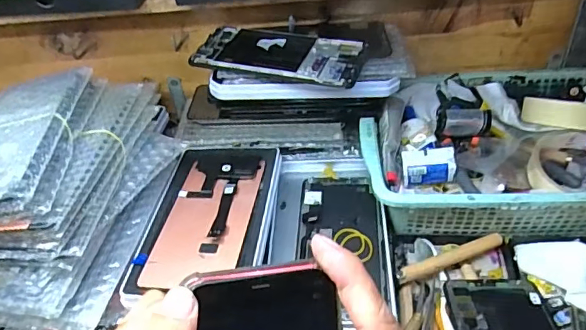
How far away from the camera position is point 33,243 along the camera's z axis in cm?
33.5

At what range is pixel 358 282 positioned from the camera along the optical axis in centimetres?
22.8

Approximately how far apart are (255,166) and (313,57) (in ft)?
0.370

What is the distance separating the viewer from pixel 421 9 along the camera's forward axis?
19.25 inches

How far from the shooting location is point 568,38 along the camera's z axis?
0.503m

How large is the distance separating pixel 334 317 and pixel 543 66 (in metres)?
0.407

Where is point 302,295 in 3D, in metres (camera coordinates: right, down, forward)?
(0.005, 0.062, 0.238)

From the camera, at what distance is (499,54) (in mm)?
516

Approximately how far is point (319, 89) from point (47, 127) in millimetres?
228

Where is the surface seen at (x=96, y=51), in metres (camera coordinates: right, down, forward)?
(-0.211, -0.121, 0.527)

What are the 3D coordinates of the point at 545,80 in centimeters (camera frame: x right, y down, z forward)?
(26.3, -8.8, 52.3)

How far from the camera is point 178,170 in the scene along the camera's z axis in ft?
1.536

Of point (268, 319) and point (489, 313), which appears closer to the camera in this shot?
point (268, 319)

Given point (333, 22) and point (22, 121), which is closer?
point (22, 121)

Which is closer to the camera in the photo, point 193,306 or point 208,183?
point 193,306

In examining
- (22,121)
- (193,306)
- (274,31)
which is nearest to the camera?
(193,306)

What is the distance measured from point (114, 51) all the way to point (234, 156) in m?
0.189

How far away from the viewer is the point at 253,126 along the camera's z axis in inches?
19.92

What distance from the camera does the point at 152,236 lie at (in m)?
0.404

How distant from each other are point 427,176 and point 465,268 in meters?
0.086

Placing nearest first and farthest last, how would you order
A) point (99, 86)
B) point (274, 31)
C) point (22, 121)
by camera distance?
1. point (22, 121)
2. point (99, 86)
3. point (274, 31)

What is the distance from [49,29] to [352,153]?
1.107 ft

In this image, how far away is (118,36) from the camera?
0.520m
